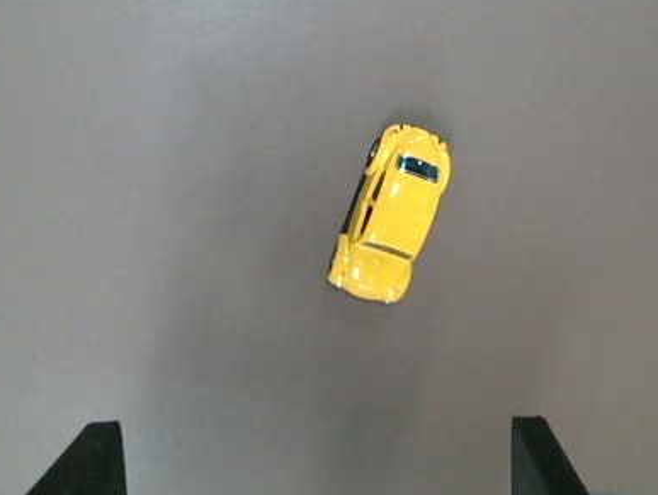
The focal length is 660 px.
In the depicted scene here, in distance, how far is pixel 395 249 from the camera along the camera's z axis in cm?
38.0

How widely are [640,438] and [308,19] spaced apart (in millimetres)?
366

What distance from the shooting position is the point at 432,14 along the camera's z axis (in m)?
0.376

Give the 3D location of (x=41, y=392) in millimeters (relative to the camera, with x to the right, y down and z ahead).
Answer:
(-174, 87, 417)

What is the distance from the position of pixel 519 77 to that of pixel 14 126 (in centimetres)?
29.6

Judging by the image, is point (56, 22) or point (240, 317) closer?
point (56, 22)

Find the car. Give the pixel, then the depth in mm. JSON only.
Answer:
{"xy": [393, 211], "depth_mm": 372}

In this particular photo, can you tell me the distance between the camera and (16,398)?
41.6cm

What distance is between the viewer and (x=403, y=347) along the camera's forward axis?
43.2 cm

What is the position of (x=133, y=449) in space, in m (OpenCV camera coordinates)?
(-0.123, 0.127, 0.433)

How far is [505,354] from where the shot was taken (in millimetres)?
440

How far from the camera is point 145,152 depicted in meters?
0.383

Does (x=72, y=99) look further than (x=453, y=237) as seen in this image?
No

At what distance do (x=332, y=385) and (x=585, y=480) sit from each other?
19.8 cm

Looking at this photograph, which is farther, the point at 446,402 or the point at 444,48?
the point at 446,402

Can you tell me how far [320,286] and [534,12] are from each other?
0.698 ft

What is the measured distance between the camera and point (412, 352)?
43.4 cm

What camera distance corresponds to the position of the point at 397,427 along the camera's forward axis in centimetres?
44.6
